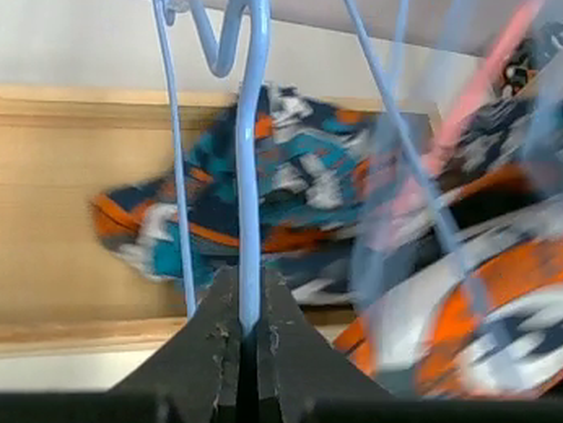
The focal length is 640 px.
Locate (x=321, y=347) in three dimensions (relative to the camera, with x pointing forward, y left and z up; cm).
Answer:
(9.5, -0.6, -2.0)

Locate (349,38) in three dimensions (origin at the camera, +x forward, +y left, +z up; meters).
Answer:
(0.759, -0.079, 0.209)

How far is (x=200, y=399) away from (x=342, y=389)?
0.058 ft

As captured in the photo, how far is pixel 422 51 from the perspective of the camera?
0.783 meters

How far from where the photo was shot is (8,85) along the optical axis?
0.571m

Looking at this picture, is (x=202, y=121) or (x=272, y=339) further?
(x=202, y=121)

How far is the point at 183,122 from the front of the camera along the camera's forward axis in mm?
617

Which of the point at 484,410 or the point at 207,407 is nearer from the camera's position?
the point at 484,410

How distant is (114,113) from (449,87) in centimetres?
40.6

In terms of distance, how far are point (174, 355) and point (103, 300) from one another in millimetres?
477

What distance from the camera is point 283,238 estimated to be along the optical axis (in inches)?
21.97

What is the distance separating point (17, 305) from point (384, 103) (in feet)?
1.340

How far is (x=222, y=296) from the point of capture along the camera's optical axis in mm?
119

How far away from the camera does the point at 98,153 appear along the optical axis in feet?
1.962

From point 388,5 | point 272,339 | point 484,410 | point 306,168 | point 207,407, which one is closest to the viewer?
point 484,410

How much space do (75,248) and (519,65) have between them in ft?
1.775

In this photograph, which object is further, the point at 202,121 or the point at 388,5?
the point at 388,5

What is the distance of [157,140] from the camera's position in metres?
0.620

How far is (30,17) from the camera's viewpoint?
0.653 meters

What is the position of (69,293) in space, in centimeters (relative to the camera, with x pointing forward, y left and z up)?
(53.9, 18.4, -7.0)

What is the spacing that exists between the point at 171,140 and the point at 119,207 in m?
0.105

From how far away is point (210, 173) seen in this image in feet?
1.934

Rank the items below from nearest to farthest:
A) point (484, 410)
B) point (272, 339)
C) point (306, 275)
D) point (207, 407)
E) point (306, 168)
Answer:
point (484, 410) → point (207, 407) → point (272, 339) → point (306, 275) → point (306, 168)
